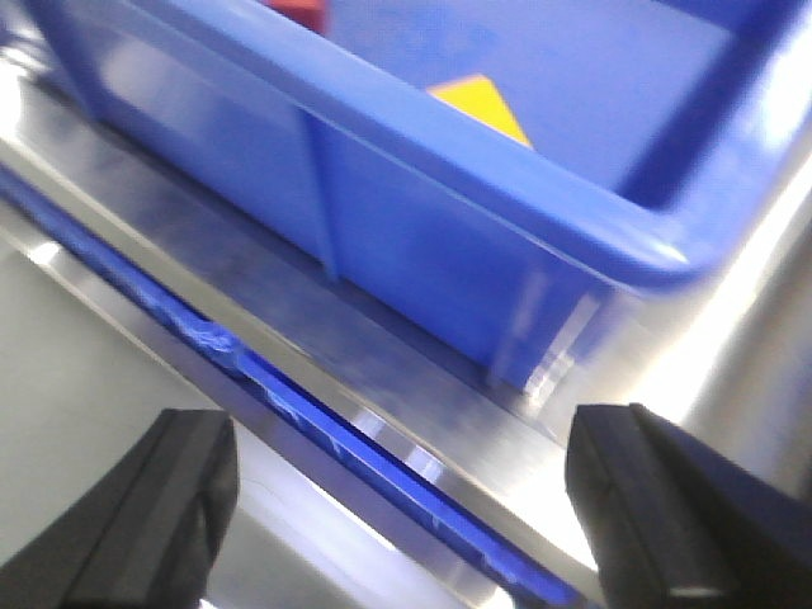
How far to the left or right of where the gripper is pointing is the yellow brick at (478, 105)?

Right: 41 millimetres.

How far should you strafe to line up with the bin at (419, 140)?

Right: 3 millimetres.

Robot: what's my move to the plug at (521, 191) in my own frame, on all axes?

No plug in this image.

